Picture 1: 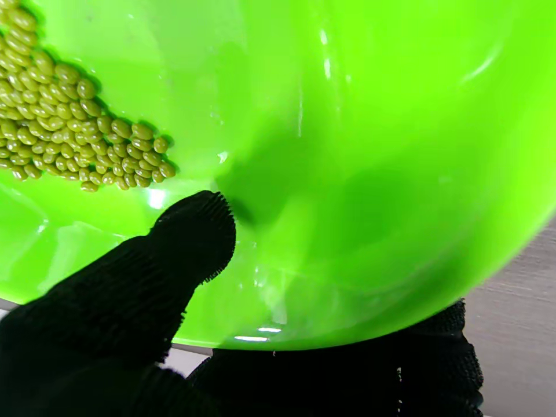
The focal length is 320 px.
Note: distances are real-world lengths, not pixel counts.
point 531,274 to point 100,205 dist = 181mm.
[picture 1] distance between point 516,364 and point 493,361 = 15mm.
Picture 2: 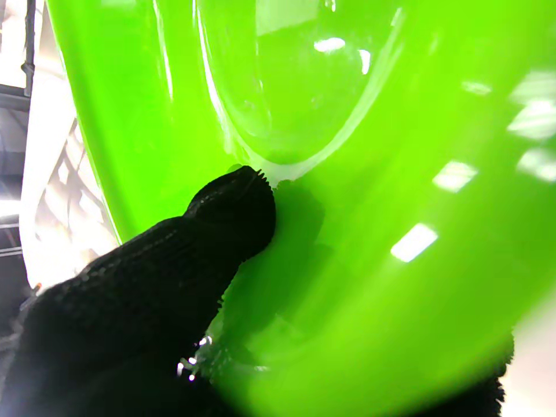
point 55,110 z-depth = 785mm.
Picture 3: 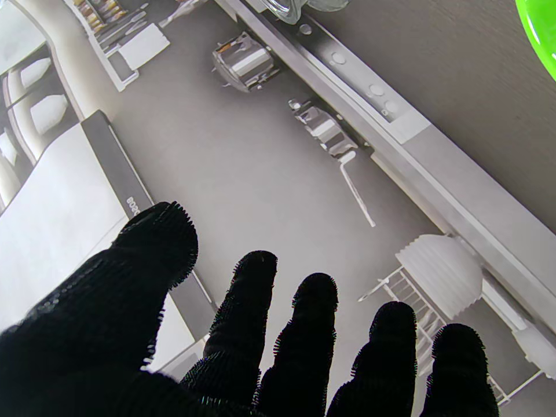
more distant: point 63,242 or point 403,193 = Point 63,242.
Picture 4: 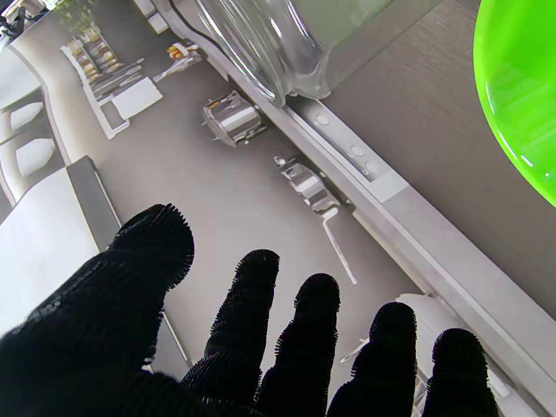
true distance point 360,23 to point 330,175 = 379mm.
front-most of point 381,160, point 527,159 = Point 527,159.
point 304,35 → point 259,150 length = 434mm.
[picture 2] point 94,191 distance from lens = 651mm.
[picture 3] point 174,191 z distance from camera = 557mm.
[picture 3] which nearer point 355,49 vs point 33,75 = Point 355,49.
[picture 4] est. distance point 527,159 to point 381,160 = 366mm.
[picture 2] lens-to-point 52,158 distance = 798mm.
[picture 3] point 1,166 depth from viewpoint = 690mm.
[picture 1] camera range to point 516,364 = 216mm.
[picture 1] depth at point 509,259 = 128mm.
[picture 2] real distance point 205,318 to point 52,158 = 925mm.
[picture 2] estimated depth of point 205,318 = 68mm.
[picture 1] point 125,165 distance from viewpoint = 108mm.
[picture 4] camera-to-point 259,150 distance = 594mm.
